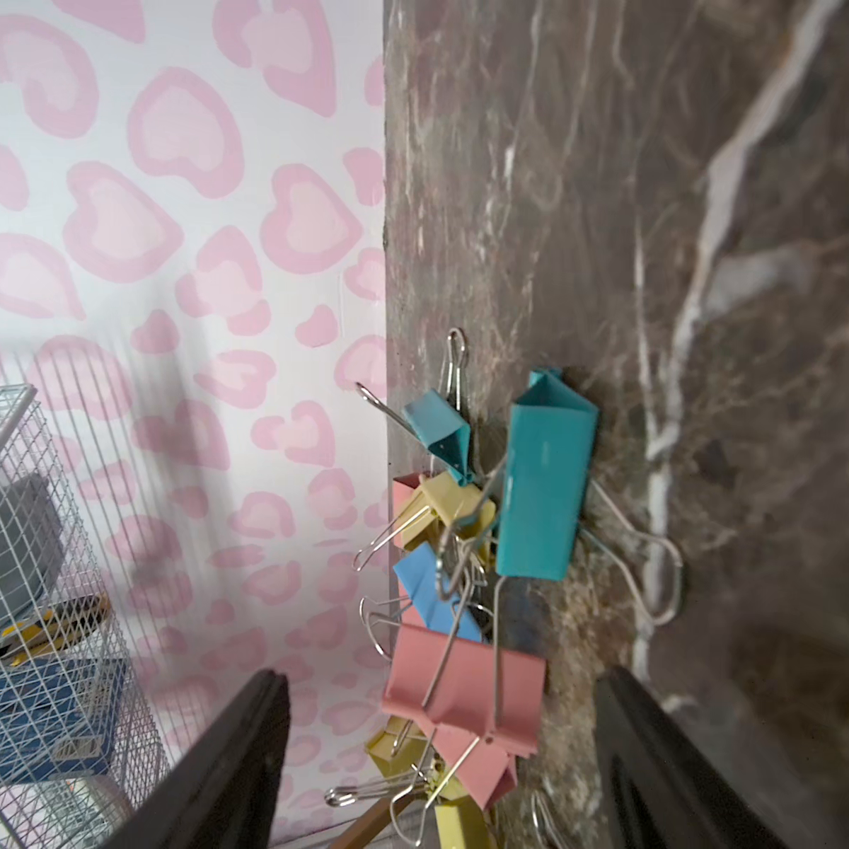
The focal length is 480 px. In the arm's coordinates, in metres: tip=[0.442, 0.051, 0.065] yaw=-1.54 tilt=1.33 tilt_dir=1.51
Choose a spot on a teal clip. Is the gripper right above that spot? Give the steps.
Teal clip: pixel (553, 419)
Going straight down, the gripper lands at: (657, 648)
Error right in the picture ≈ -0.029 m
Error up in the picture ≈ 0.042 m
Picture right, in the arm's axes = (cos(yaw), sin(yaw)) = (cos(-1.54), sin(-1.54)) = (0.031, -1.000)
Picture up, in the arm's axes = (-sin(yaw), cos(yaw)) = (1.000, 0.031)
Move = error right · picture right + error up · picture up = -0.029 · (0.031, -1.000) + 0.042 · (1.000, 0.031) = (0.041, 0.030) m
New position = tip + move = (0.442, 0.051) + (0.041, 0.030) = (0.483, 0.081) m
Length of the move = √(0.041² + 0.030²) = 0.051 m
Lined up (within 0.02 m)? 0.051 ≥ 0.02, so no
